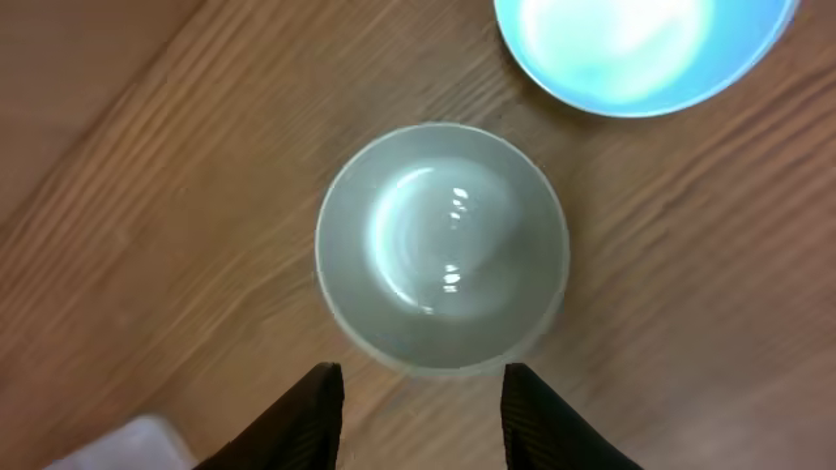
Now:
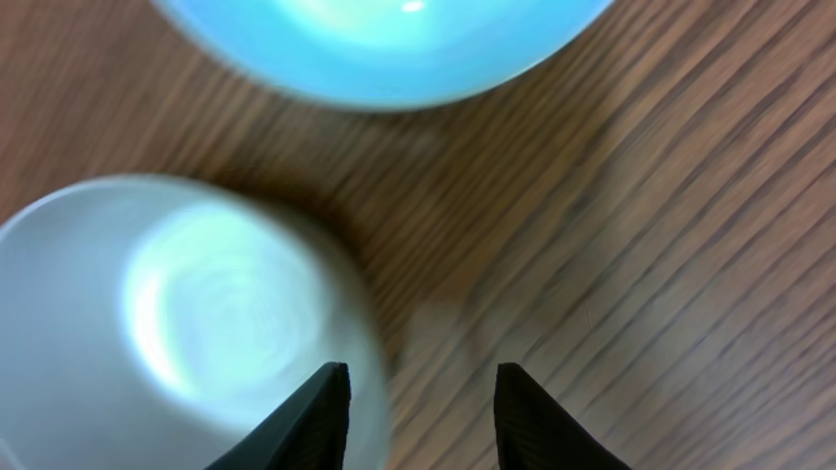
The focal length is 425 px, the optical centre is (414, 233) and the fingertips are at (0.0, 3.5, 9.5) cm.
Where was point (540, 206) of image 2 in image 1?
[649, 200]
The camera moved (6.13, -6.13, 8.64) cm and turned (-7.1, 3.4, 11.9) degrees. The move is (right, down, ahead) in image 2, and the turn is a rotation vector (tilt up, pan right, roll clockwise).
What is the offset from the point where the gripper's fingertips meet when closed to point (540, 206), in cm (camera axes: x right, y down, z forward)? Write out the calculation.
In image 1: (649, 200)
Lens distortion: small
With the camera's turn undone = (649, 200) rotated by (7.1, -3.4, -11.9) degrees = (605, 103)
Parallax in y = 103 − 206 = -103 px
Pixels from centre = 103 − 233 = -130 px
Depth = (focal length × move down − pixels from centre × move ahead) / parallax = (425 × (-6.13) − (-130) × 8.64) / (-103) = (-2605.25 − (-1123.2)) / (-103) = -1482.05 / (-103) = 14.4 cm
Right of the camera = (x − centre x) × depth / focal length = (540 − 414) × 14.4 / 425 = 4.3 cm
Down from the camera = (y − centre y) × depth / focal length = (206 − 233) × 14.4 / 425 = -0.9 cm
Offset = (right, down, depth) − fingertips = (4.3, -0.9, 14.4) − (0.0, 3.5, 9.5) = (4.3, -4.4, 4.9) cm
Between the fingers? no
